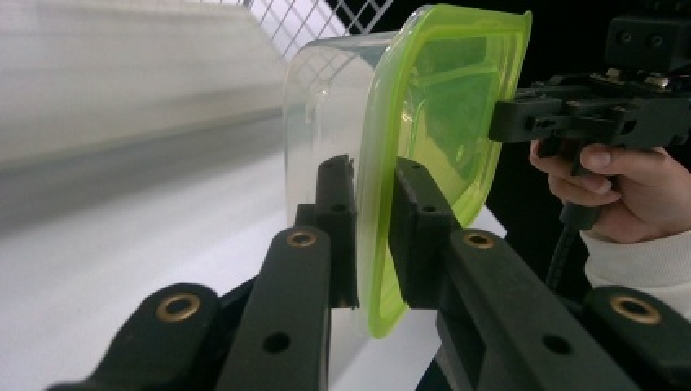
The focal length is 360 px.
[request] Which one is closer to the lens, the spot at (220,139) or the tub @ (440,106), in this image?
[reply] The tub @ (440,106) is closer to the camera.
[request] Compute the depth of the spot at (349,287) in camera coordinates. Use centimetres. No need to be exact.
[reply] That's 9 cm.
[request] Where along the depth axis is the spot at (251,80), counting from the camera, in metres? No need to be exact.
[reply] That's 0.38 m.
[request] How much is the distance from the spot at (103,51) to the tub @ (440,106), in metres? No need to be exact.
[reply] My estimate is 0.28 m.
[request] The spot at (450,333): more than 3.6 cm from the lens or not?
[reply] Yes.
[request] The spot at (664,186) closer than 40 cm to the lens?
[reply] Yes.
